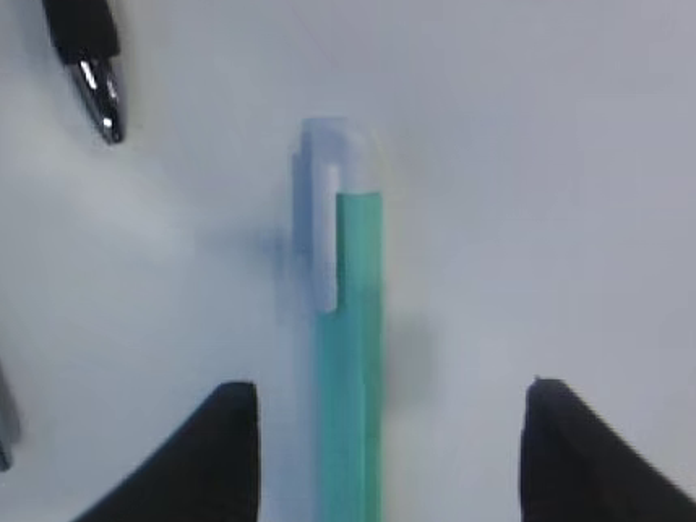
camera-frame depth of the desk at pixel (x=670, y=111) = 15.6 cm
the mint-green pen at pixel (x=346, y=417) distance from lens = 16.7 cm
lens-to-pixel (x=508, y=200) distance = 16.2 cm
